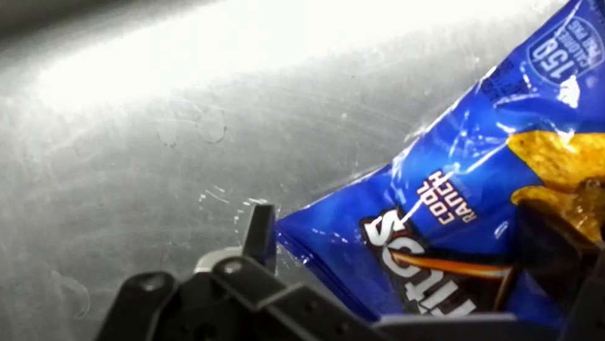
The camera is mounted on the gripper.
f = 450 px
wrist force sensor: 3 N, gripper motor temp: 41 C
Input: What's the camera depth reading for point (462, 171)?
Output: 6.2 inches.
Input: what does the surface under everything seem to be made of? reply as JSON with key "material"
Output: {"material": "metal"}
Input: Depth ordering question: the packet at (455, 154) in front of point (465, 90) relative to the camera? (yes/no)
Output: Yes.
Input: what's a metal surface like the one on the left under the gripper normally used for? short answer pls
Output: setting things down on
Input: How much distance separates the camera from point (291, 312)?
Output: 3.5 inches.
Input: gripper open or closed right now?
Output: looks open
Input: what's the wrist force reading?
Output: The wrist force sensor reads 3 N.
